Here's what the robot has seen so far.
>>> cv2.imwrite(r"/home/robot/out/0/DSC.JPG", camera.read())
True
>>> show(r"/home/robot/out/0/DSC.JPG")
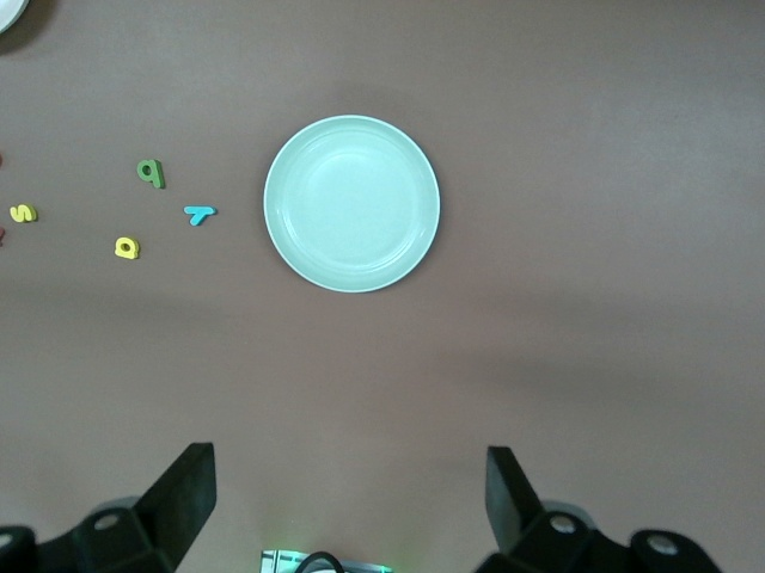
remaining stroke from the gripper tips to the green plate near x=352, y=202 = 394 millimetres
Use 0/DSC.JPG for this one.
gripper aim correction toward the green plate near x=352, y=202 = left by 25 millimetres and up by 116 millimetres
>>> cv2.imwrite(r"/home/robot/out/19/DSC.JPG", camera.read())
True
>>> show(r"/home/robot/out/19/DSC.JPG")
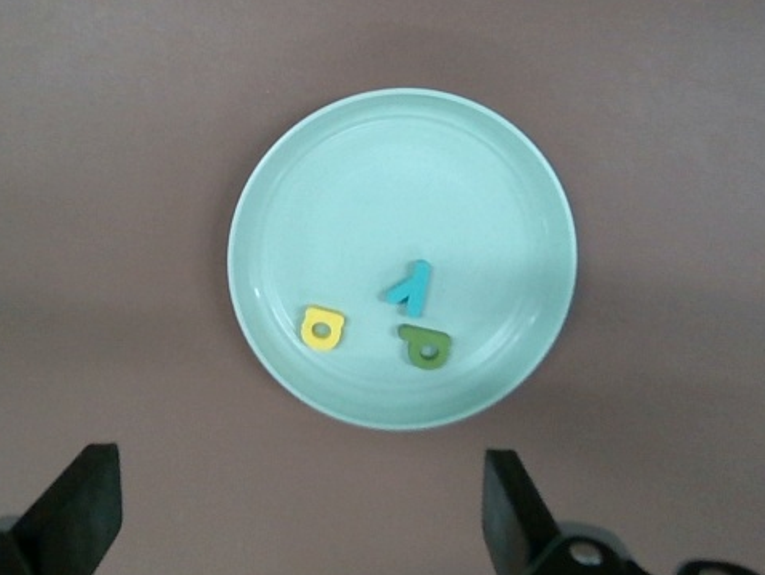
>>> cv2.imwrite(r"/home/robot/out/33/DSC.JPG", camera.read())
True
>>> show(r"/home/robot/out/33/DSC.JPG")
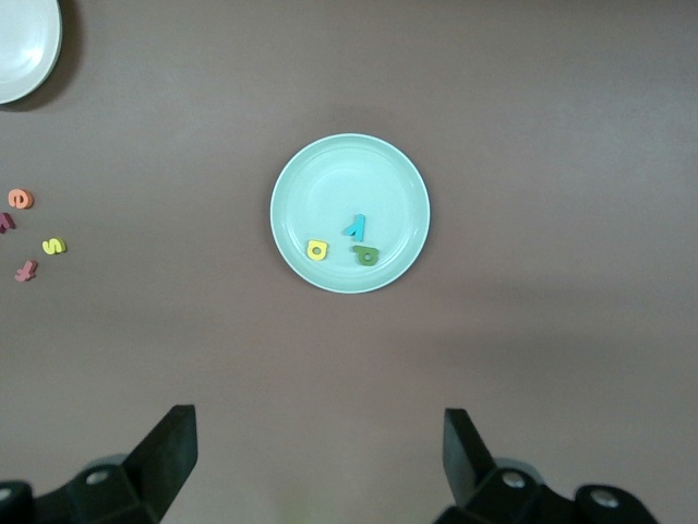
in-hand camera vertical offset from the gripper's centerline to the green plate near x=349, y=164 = up by 141 millimetres
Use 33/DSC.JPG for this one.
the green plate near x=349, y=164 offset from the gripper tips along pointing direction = 387 millimetres
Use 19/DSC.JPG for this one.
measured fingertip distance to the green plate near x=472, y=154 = 236 millimetres
